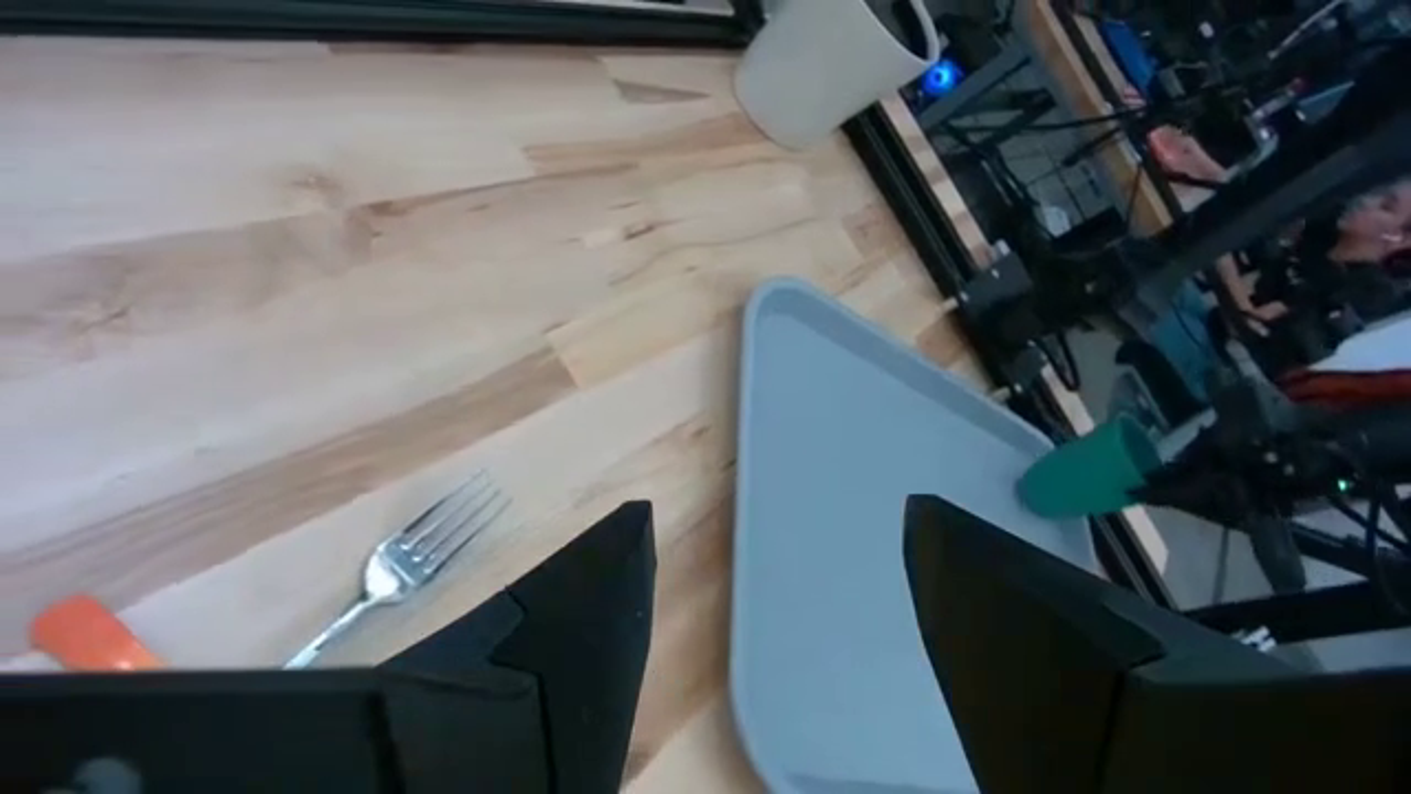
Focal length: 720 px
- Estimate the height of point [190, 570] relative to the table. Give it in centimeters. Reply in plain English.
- Its height is 0.0 cm.
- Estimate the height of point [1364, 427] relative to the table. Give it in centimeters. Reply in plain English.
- Its height is 26.3 cm.
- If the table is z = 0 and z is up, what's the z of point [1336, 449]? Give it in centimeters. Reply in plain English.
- Its height is 24.4 cm.
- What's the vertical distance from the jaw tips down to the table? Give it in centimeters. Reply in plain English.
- The tips are 24.4 cm up.
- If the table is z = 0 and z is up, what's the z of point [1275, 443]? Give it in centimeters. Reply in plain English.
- Its height is 21.6 cm.
